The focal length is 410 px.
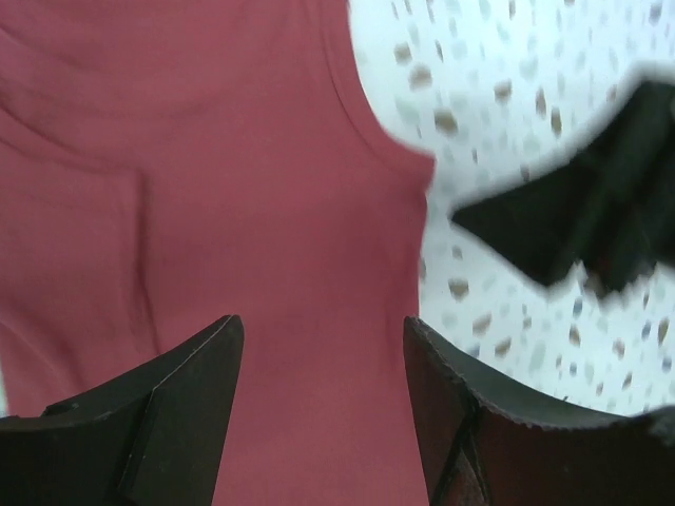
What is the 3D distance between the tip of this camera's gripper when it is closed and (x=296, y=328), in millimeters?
132

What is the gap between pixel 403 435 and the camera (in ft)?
1.02

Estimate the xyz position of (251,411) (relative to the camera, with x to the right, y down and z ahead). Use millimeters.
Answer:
(-61, 102, 268)

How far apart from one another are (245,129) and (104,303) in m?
0.13

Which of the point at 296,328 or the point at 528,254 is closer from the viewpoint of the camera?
the point at 528,254

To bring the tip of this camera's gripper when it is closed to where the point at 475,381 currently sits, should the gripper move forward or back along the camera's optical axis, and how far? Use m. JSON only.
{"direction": "back", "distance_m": 0.062}

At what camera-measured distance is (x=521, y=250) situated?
0.21 meters

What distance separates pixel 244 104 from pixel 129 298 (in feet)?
0.45

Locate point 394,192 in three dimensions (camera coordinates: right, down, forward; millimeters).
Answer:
(37, -46, 298)

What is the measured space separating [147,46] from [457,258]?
25.1cm

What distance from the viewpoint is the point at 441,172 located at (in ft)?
1.02

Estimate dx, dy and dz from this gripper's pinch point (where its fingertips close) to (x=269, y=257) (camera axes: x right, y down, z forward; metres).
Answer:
(-0.040, -0.024, 0.119)

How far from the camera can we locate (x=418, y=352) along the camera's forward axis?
12.0cm

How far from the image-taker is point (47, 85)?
8.61 inches

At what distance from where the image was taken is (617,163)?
167 mm

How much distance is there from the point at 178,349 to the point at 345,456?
0.23m

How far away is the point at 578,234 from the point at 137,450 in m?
0.19

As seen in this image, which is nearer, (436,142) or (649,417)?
(649,417)

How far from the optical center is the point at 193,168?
0.25 m

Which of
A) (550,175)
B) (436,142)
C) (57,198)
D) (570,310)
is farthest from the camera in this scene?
(570,310)

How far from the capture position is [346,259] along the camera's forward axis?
28.7 centimetres

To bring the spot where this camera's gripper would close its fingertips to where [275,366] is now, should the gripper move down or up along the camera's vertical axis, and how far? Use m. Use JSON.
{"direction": "down", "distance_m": 0.048}

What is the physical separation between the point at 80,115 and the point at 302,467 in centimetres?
25.9

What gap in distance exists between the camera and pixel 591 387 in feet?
1.26

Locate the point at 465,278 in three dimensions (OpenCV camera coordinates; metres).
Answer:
(0.096, 0.018, 0.324)

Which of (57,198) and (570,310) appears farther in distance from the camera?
(570,310)

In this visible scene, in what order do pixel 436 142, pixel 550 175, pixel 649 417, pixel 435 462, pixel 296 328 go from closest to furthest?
pixel 649 417
pixel 435 462
pixel 550 175
pixel 296 328
pixel 436 142
